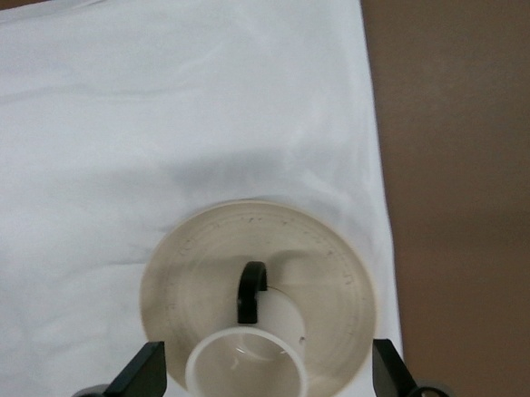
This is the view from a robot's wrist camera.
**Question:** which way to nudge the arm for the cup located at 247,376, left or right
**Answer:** The answer is left.

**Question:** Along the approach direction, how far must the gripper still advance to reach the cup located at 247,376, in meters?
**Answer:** The cup located at 247,376: 0.167 m.

